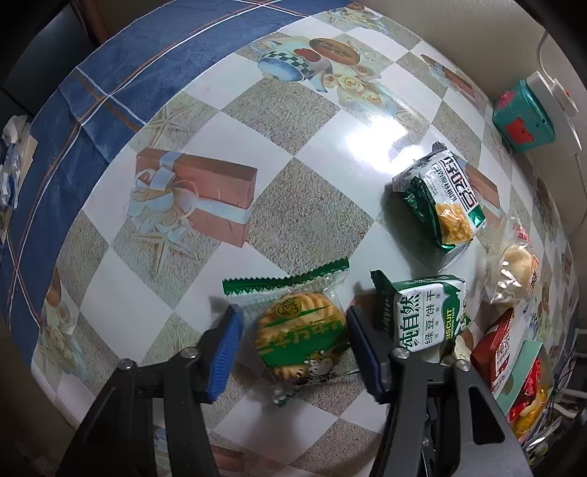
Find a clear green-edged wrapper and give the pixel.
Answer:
[299,337]

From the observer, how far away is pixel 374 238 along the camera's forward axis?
14.0 centimetres

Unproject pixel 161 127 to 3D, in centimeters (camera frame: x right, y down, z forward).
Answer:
(-9.8, -9.3, 13.0)

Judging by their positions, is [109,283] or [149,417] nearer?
[149,417]

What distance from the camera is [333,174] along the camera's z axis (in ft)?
0.460

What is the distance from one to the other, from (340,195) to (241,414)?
160 millimetres

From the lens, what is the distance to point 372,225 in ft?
0.461

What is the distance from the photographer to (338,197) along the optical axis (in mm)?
139

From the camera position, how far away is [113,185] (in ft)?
0.401

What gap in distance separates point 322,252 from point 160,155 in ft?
0.428

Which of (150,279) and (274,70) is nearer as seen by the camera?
(150,279)

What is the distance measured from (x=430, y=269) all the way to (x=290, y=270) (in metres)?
0.104

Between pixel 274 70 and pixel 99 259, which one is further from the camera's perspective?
pixel 274 70

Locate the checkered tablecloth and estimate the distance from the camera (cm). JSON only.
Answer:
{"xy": [228, 121], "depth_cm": 13.6}

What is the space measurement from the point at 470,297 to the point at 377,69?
23.1 centimetres

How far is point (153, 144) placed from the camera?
0.128 meters

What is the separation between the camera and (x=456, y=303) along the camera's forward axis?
116mm

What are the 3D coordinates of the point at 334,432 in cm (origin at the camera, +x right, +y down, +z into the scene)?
(3.1, 13.3, 12.6)

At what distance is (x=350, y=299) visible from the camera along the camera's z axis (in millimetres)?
135
